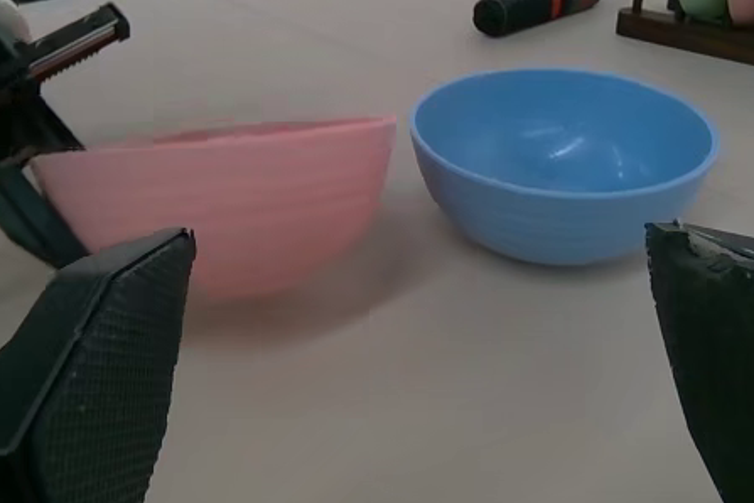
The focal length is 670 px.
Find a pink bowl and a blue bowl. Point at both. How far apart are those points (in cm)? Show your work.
Pink bowl: pixel (277, 200), depth ≈ 20.9 cm
Blue bowl: pixel (550, 166), depth ≈ 33.6 cm
Offset in the image plane ≈ 12.3 cm
Depth offset = 33.6 − 20.9 = 12.7 cm
Total distance = √(offset in the image plane² + depth offset²) = √(12.3² + 12.7²) = 17.7 cm
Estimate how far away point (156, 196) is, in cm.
20.1
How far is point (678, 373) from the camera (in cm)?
9.0
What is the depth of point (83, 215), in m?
0.205
